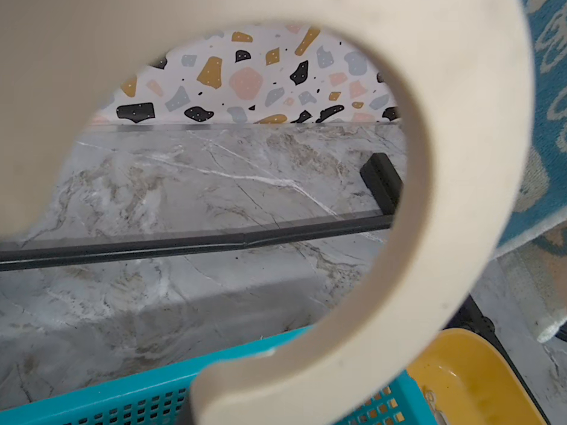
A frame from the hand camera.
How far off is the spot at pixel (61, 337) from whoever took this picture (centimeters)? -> 39.2 cm
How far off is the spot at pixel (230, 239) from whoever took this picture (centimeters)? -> 50.8 cm
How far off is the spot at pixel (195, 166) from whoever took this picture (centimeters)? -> 57.3 cm
